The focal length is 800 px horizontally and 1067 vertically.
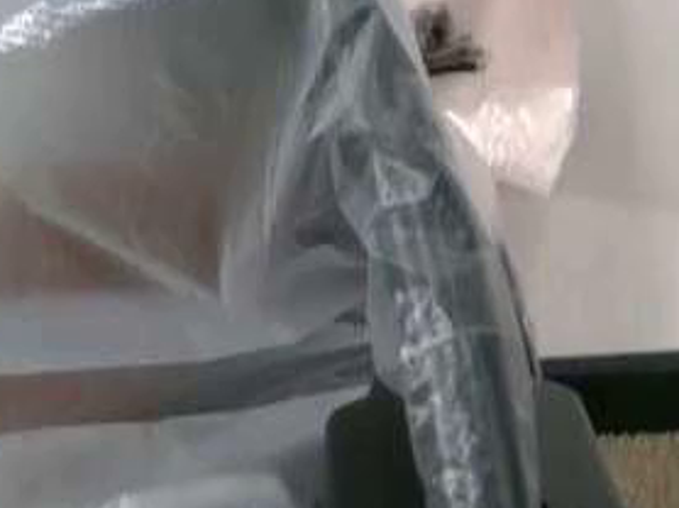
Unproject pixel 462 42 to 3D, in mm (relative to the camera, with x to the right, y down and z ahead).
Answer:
(57, -71, 372)

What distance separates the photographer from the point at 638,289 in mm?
460

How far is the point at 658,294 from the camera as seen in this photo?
45.9 centimetres

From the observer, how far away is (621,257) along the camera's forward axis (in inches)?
17.86

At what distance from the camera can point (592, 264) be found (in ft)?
1.514

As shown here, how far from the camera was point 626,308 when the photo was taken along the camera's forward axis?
46.9 centimetres

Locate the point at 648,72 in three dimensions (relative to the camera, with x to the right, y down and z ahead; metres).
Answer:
(0.153, -0.066, 0.398)

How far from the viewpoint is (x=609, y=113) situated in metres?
0.414

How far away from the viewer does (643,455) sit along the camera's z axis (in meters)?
0.496

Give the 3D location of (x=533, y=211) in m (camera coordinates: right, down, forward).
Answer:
(0.111, -0.017, 0.455)

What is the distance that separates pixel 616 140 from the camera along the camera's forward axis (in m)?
0.420

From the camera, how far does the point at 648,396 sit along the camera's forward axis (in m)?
0.492
